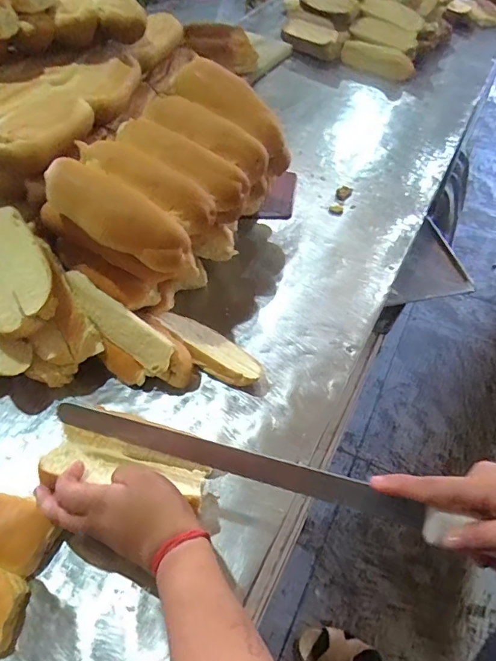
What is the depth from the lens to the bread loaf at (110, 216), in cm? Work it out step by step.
Opposite edges: (45, 171), (195, 267)
Real size across the line of sight ≈ 17.7 cm
Size in pixels = √((195 - 45)² + (267 - 171)²) = 178 px
Focal length ≈ 460 px
Depth = focal length · real size / size in pixels = 460 · 17.7 / 178 = 45.7 cm
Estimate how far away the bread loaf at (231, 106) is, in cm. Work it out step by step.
Opposite edges: (176, 68), (290, 160)
Real size across the line of sight ≈ 17.7 cm
Size in pixels = √((290 - 176)² + (160 - 68)²) = 146 px
Depth = focal length · real size / size in pixels = 460 · 17.7 / 146 = 55.8 cm
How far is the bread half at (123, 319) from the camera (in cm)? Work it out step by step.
Opposite edges: (66, 277), (168, 366)
Real size across the line of sight ≈ 14.5 cm
Size in pixels = √((168 - 66)² + (366 - 277)²) = 135 px
Depth = focal length · real size / size in pixels = 460 · 14.5 / 135 = 49.4 cm
